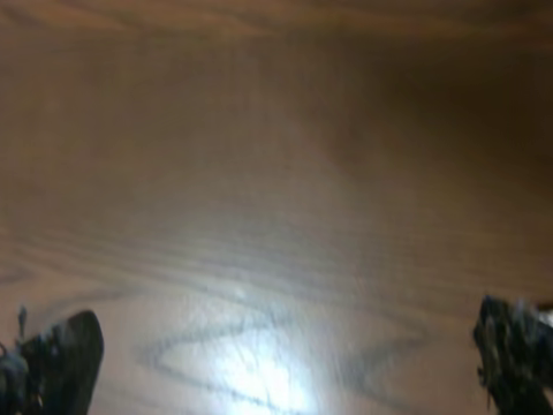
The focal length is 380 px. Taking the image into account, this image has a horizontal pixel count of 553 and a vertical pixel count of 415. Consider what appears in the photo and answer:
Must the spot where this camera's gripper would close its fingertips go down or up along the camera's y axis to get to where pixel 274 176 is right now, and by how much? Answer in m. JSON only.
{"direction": "up", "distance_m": 0.054}

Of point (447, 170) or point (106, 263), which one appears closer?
point (447, 170)

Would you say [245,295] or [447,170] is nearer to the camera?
[447,170]

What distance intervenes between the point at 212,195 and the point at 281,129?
6.3 cm

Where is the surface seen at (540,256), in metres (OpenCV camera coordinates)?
(0.159, 0.029, 0.222)

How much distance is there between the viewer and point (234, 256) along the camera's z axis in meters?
0.251

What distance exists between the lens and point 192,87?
0.823 feet

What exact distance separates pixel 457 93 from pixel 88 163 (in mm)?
250

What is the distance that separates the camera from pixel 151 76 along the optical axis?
0.255 metres

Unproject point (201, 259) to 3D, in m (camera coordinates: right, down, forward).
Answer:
(-0.051, 0.036, 0.254)

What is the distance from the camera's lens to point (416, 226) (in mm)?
232

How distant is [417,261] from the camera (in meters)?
0.233

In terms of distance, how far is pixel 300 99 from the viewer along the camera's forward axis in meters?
0.240

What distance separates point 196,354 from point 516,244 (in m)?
0.217

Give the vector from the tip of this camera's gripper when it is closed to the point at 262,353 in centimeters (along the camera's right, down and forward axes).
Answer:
(-1.0, 6.3, 15.5)

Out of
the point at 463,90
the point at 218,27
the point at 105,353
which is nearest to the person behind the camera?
the point at 463,90

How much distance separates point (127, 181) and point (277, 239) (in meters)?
0.112

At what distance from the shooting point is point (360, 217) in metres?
0.237

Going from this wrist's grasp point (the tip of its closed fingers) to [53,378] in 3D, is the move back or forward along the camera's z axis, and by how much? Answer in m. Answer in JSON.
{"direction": "back", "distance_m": 0.018}

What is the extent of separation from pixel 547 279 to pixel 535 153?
0.076 metres

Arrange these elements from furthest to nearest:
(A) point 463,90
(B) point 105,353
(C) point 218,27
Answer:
(B) point 105,353 → (C) point 218,27 → (A) point 463,90

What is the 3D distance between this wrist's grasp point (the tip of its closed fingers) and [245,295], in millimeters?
159

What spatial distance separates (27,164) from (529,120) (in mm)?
338

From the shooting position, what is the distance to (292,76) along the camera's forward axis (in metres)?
0.241

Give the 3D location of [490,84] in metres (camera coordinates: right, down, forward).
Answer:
(0.129, -0.074, 0.223)

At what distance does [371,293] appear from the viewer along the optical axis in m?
0.238

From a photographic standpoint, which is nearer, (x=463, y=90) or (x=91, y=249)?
(x=463, y=90)
